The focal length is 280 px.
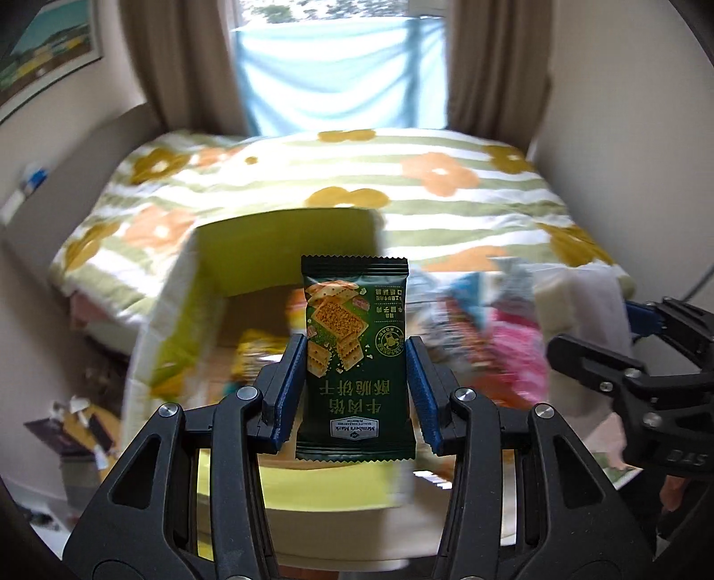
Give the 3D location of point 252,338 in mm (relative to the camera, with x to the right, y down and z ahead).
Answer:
(-131, 82, 332)

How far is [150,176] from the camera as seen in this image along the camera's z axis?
88.3 centimetres

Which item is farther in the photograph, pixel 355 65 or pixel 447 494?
pixel 355 65

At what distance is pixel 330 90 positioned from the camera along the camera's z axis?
1.214 m

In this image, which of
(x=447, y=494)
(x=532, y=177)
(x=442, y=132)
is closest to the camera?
(x=447, y=494)

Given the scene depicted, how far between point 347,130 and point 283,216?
0.972 metres

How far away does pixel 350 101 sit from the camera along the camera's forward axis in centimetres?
126.5

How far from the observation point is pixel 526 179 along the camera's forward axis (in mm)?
887

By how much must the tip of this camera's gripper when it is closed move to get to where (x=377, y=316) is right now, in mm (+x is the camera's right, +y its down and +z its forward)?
(11, -16, -8)

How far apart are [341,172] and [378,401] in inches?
36.03

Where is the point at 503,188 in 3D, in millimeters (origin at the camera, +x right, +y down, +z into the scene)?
(545, -316, 864)

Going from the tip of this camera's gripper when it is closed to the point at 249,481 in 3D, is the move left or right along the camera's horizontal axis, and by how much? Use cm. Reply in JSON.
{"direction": "left", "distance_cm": 2.4}

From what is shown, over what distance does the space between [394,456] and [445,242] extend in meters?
0.661

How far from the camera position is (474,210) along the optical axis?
79.8 cm

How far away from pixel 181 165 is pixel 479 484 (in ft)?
4.332

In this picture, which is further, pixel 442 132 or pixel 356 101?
pixel 356 101

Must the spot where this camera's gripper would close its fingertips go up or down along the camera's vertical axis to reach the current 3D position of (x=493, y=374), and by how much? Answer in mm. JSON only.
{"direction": "down", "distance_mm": 60}

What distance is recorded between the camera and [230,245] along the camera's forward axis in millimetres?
347

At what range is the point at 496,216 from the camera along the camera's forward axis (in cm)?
77.9

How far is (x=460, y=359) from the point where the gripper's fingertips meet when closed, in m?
0.144

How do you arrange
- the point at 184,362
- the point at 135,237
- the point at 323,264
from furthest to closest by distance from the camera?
1. the point at 135,237
2. the point at 184,362
3. the point at 323,264

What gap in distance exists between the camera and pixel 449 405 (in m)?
0.075

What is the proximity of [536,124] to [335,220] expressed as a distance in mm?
1359

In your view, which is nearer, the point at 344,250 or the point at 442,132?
the point at 344,250

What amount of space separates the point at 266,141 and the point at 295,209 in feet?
3.217

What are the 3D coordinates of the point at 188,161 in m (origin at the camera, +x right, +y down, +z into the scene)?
(-0.745, -0.509, 0.997)

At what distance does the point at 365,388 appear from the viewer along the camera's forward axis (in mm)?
110
